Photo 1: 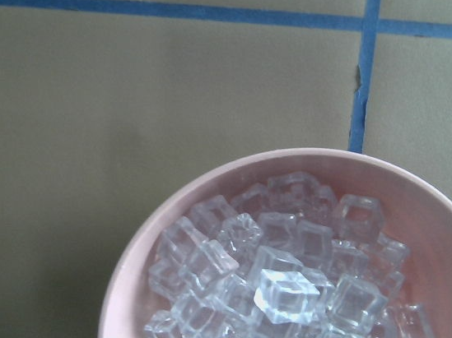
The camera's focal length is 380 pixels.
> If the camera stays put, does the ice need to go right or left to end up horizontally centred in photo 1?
left
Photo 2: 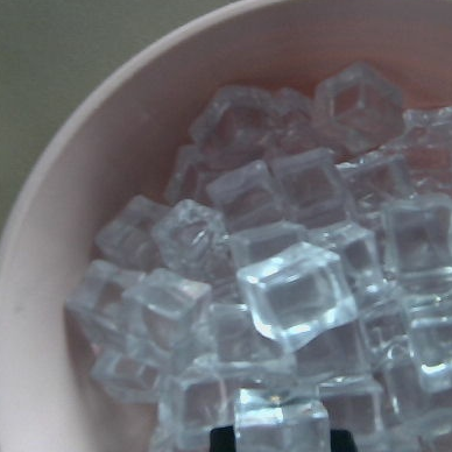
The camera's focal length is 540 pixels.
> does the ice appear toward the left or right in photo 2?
right
